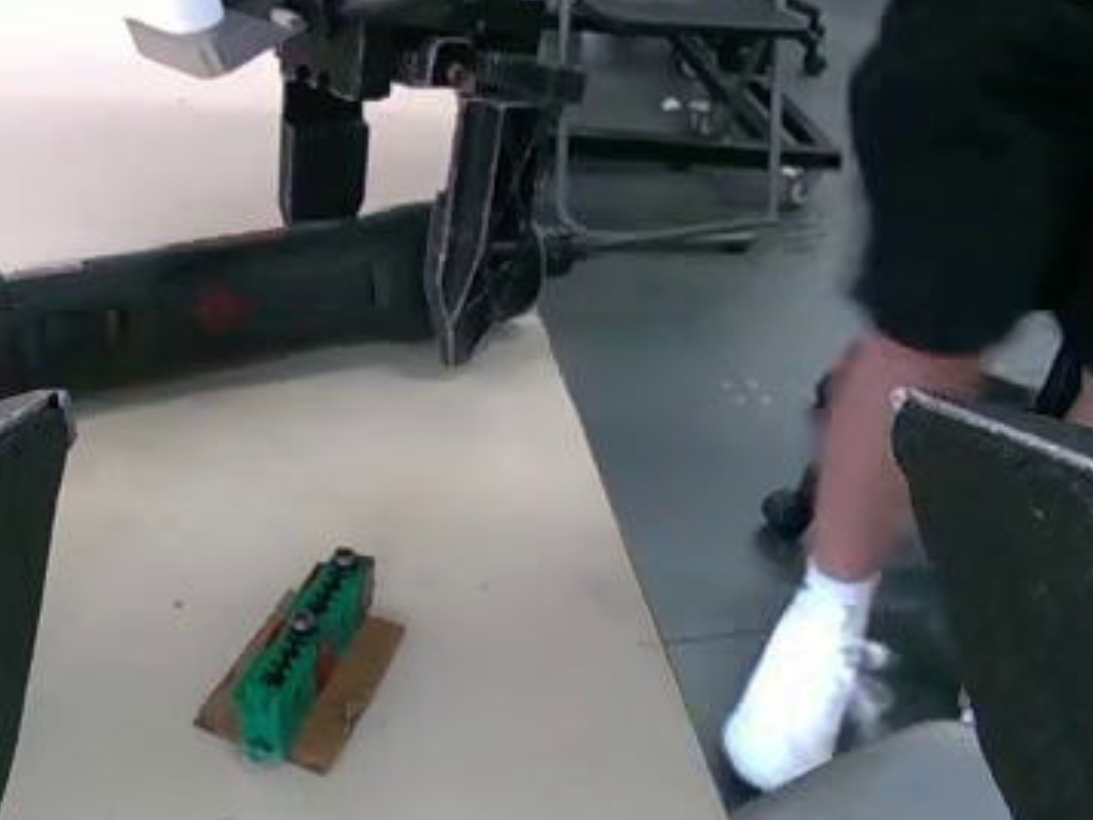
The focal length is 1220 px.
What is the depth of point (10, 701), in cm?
8.8
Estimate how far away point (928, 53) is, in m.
0.868
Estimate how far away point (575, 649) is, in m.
0.254
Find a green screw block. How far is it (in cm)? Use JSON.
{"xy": [283, 680], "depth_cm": 22.7}
